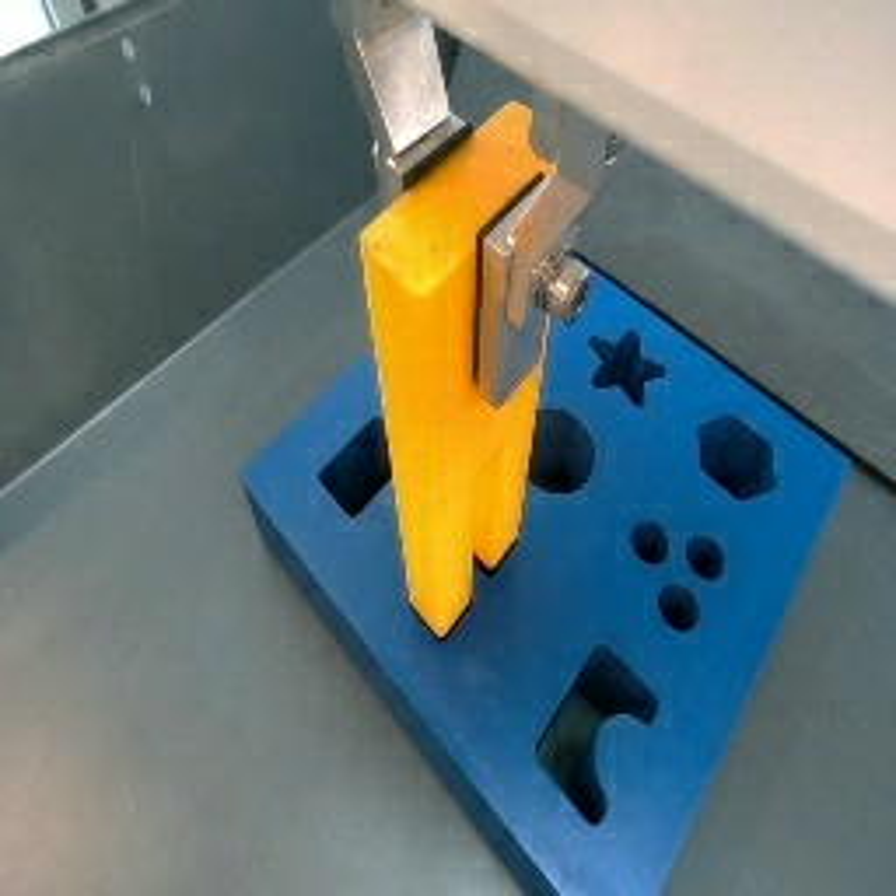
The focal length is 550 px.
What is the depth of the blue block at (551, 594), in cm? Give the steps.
True size ≈ 24.5 cm
Edge pixels: (393, 713), (790, 415)
Size in the image = √((790 − 393)² + (713 − 415)²) = 496 px
Depth = focal length × true size / size in the image = 550 × 24.5 / 496 = 27.2 cm
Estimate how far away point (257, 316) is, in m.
0.401
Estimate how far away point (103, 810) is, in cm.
25.2
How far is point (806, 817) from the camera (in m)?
0.255
